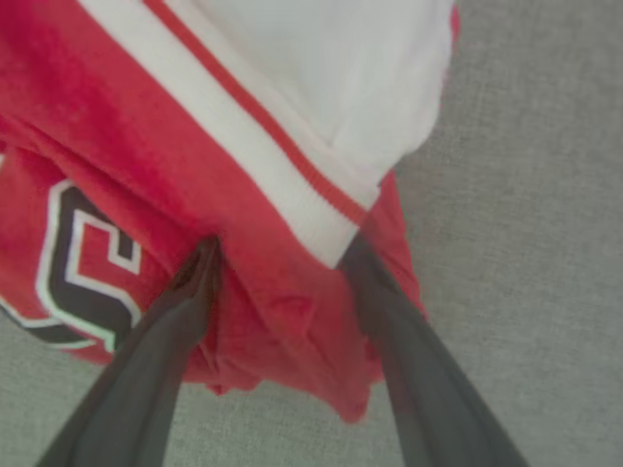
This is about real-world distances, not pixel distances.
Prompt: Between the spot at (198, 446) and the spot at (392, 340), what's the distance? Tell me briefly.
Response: Approximately 11.2 centimeters.

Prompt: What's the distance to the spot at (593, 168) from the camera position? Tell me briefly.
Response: Approximately 12.0 centimeters.

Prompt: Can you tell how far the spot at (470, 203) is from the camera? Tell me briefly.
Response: Roughly 11.9 centimeters from the viewpoint.

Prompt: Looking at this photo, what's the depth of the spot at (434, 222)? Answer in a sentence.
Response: The camera is 12.0 centimeters from the spot at (434, 222).

